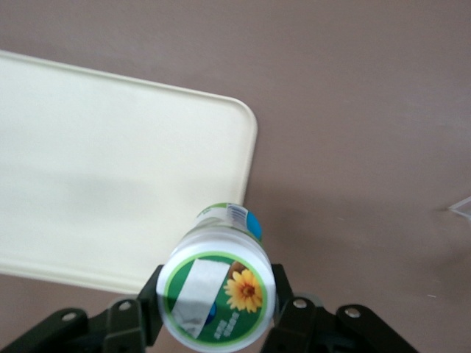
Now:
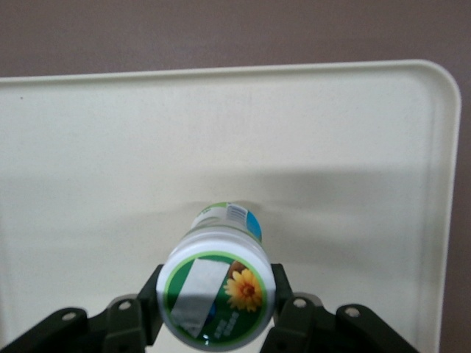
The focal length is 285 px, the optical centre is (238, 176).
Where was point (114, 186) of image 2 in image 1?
[33, 133]
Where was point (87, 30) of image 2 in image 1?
[32, 25]
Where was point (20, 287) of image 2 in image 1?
out of view
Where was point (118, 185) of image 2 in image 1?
[36, 133]
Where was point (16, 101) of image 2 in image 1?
out of view
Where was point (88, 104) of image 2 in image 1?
[24, 74]
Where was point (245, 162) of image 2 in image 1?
[124, 136]
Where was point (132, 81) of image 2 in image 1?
[58, 66]
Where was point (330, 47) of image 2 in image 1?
[189, 76]
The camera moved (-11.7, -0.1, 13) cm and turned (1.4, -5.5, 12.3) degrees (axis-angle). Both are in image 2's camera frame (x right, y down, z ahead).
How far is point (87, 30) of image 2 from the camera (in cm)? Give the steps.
Match in image 1: (32, 25)
Lens distortion: small
Without the rotation = (32, 25) rotated by (-1.4, 5.5, -12.3) degrees = (49, 84)
Disparity in y = 84 - 30 = 54 px
Pixels from centre = 84 - 176 = -92 px
Depth = (focal length * move down - pixels from centre * move ahead) / disparity = (285 * (-0.1) - (-92) * 13) / 54 = (-28.5 - (-1196)) / 54 = 1167.5 / 54 = 21.6 cm
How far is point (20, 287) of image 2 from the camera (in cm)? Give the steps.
Match in image 1: out of view, so can't triangulate
Estimated depth ≈ 25.0 cm
